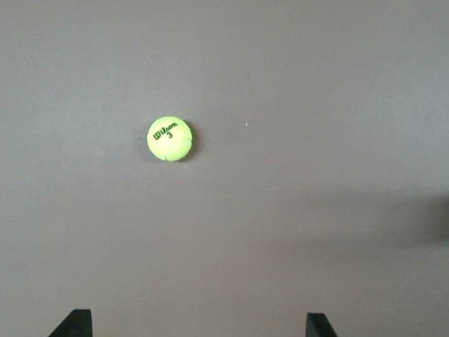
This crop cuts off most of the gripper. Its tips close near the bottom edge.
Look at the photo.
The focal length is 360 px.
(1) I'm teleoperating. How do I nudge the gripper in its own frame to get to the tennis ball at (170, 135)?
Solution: left 6.8 centimeters, up 11.7 centimeters, forward 38.7 centimeters
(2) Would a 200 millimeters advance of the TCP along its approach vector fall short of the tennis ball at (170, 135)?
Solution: yes
